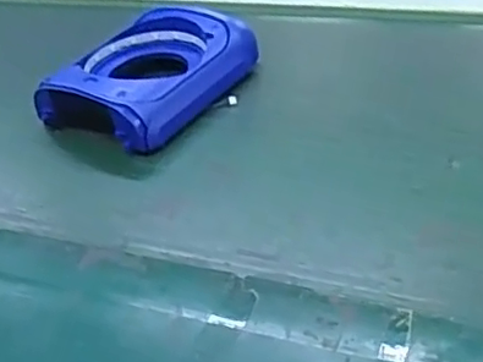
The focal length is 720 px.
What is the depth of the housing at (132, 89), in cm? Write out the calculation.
Edge pixels: (54, 129), (227, 15)
Real size ~ 23.8 cm
Size in the image = sqrt((227 - 54)**2 + (129 - 15)**2) = 207 px
Depth = focal length * real size / size in the image = 720 * 23.8 / 207 = 82.8 cm
